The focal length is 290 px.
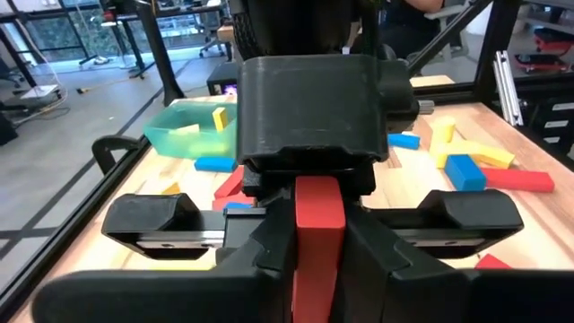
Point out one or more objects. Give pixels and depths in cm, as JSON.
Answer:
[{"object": "red block", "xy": [318, 237], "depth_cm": 8.6}]

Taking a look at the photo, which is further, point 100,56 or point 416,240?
point 100,56

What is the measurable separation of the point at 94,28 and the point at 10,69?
1147mm

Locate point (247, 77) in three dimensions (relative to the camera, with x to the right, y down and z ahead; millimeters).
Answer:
(-14, -28, 94)

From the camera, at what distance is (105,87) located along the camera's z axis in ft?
12.749

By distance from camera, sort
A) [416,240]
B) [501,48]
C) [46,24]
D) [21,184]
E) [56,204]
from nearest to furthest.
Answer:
[416,240], [501,48], [56,204], [21,184], [46,24]

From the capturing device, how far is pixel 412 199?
408mm

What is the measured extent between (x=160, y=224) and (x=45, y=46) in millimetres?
5512

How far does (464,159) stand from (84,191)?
7.601 ft

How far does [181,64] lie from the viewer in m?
4.161

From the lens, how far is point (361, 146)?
0.086 m

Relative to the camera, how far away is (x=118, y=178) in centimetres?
52.0

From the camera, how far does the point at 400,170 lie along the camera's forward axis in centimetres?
46.6

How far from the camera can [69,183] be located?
210.6 centimetres

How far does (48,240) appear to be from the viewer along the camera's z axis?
39.4 cm

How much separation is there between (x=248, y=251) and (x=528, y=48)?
4.183m

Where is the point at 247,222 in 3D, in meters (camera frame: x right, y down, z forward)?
(-0.019, 0.026, 0.132)

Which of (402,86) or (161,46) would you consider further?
(161,46)
